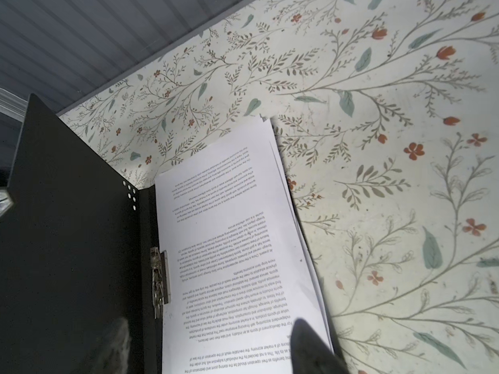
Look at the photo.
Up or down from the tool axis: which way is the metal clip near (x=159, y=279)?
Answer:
down
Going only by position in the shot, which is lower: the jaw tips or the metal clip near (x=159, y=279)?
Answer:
the jaw tips
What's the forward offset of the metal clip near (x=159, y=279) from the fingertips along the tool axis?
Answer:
9.1 inches
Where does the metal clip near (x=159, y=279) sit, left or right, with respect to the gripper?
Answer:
left
